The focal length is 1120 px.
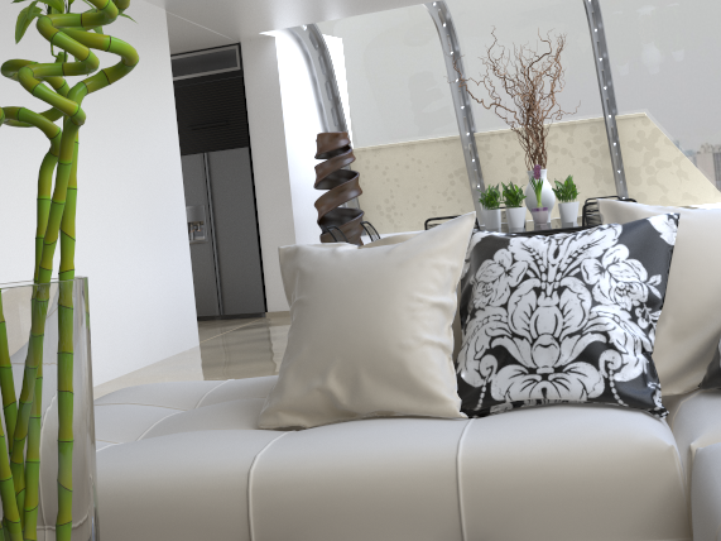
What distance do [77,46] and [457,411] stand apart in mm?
1573

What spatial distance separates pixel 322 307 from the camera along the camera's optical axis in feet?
9.36

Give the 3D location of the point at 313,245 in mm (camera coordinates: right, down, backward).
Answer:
(-130, -69, -3138)

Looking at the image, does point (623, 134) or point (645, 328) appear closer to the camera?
point (645, 328)

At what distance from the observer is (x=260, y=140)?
11735mm

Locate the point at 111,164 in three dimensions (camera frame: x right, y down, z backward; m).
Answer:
(-1.83, -0.78, -8.32)

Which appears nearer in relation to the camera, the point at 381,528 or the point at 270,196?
the point at 381,528

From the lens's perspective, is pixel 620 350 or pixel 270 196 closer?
pixel 620 350

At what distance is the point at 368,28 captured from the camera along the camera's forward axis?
39.2ft

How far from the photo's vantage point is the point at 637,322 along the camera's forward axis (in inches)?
105

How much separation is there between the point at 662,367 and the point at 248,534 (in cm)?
106

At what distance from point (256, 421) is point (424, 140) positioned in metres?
9.42

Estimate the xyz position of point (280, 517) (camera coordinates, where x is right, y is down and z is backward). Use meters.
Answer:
(-0.17, 0.53, -2.44)

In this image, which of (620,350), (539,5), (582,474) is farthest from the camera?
(539,5)

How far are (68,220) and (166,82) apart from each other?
8.25 meters

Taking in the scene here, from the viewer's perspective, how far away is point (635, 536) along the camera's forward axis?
228 centimetres

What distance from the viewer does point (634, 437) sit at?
7.64 ft

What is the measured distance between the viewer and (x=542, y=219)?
8.65m

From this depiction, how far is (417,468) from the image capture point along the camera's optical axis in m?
2.40

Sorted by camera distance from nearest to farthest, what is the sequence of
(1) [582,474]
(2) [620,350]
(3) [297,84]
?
1. (1) [582,474]
2. (2) [620,350]
3. (3) [297,84]

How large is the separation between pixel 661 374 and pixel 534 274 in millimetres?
390

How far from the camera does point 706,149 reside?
11.1 meters

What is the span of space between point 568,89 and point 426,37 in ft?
5.33
